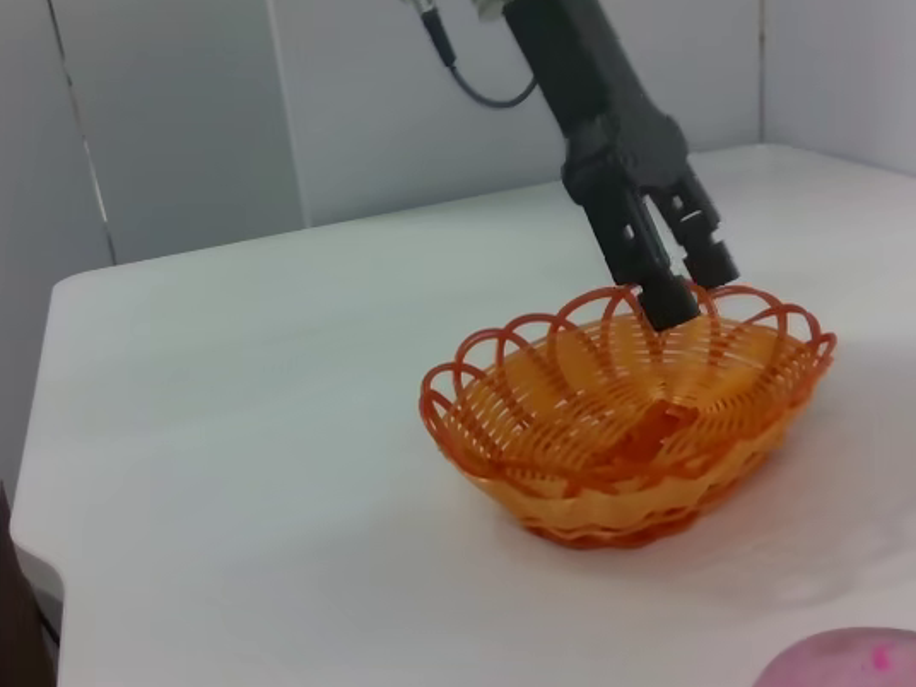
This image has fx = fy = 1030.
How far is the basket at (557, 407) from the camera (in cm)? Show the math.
Physical size: about 14.7 cm
Opposite edges: (464, 473), (834, 342)
Apparent size = sqrt((834 - 464)^2 + (473 - 342)^2) = 393 px
Depth = focal length * physical size / apparent size = 1030 * 14.7 / 393 = 38.5 cm
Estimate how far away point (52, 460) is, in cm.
48.1
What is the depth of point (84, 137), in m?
1.09
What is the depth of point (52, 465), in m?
0.48
